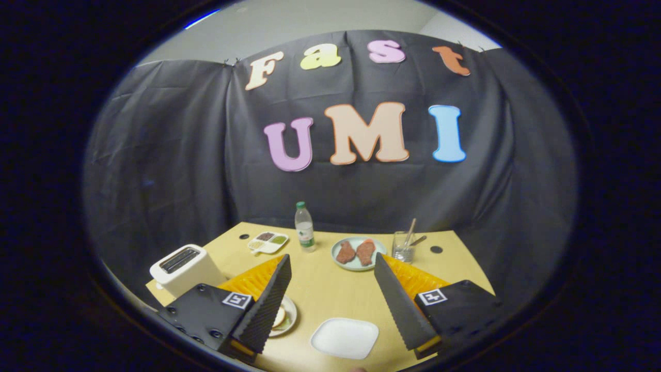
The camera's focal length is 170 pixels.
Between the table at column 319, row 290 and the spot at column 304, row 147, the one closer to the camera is the table at column 319, row 290.
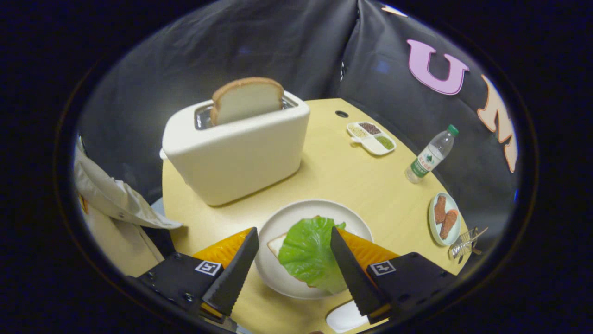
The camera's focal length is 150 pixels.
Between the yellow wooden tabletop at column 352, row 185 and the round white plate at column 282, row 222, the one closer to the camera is the round white plate.
